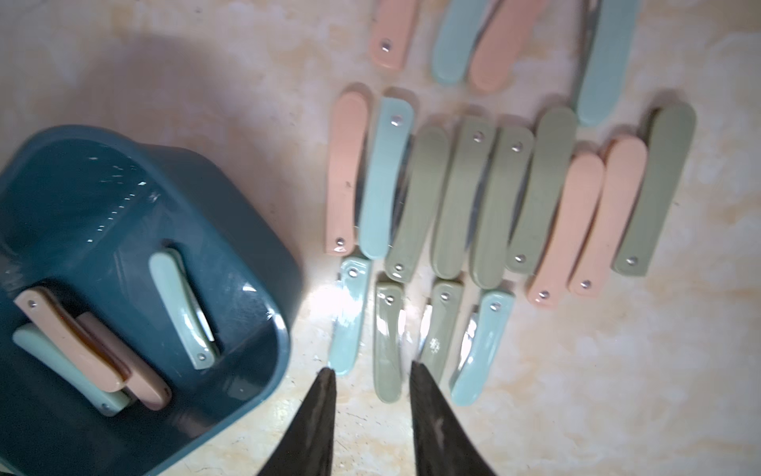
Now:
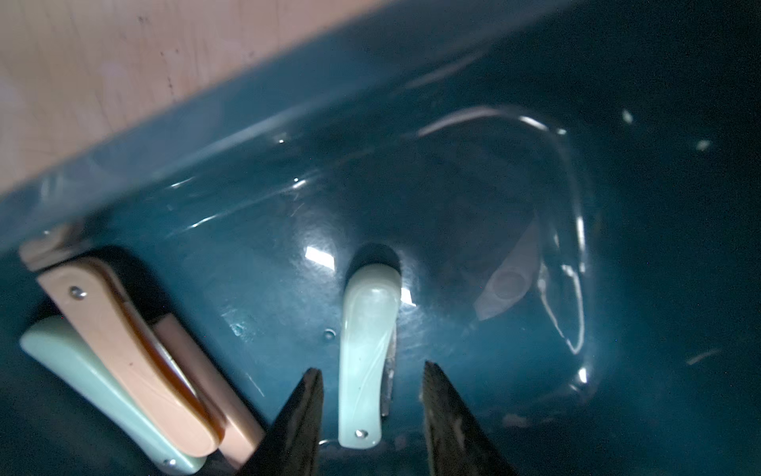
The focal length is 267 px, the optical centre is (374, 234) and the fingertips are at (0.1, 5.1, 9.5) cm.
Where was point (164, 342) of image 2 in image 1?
[84, 326]
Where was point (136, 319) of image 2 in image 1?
[64, 314]
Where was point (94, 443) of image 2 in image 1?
[60, 399]
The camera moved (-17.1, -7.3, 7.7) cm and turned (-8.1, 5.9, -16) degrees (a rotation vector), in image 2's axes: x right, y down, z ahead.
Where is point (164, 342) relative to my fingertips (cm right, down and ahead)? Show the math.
In image 1: (84, 326)
Lens distortion: small
Without the rotation = (84, 326) rotated by (8.1, -5.9, 16) degrees = (12, 200)
Shift in x = 12 − 164 = -152 px
Pixels from centre = 12 − 374 = -362 px
Depth = (focal length × move right − pixels from centre × move ahead) ÷ shift = (267 × (-17.1) − (-362) × 7.7) ÷ (-152) = (-4565.7 − (-2787.4)) ÷ (-152) = -1778.3 ÷ (-152) = 11.7 cm
Right of the camera ≈ -9.2 cm
Down from the camera ≈ 4.4 cm
Offset = (right, down, depth) − fingertips = (-9.2, 4.4, 11.7) − (0.1, 5.1, 9.5) = (-9.3, -0.7, 2.2) cm
Between the fingers? no
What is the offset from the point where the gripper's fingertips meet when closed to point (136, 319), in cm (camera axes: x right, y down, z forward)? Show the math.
In image 1: (64, 314)
Lens distortion: small
Without the rotation = (64, 314) rotated by (8.1, -5.9, 16) degrees = (-12, 180)
Shift in x = -12 − 136 = -148 px
Pixels from centre = -12 − 374 = -386 px
Depth = (focal length × move right − pixels from centre × move ahead) ÷ shift = (267 × (-17.1) − (-386) × 7.7) ÷ (-148) = (-4565.7 − (-2972.2)) ÷ (-148) = -1593.5 ÷ (-148) = 10.8 cm
Right of the camera ≈ -9.7 cm
Down from the camera ≈ 3.2 cm
Offset = (right, down, depth) − fingertips = (-9.7, 3.2, 10.8) − (0.1, 5.1, 9.5) = (-9.8, -1.9, 1.3) cm
Between the fingers? no
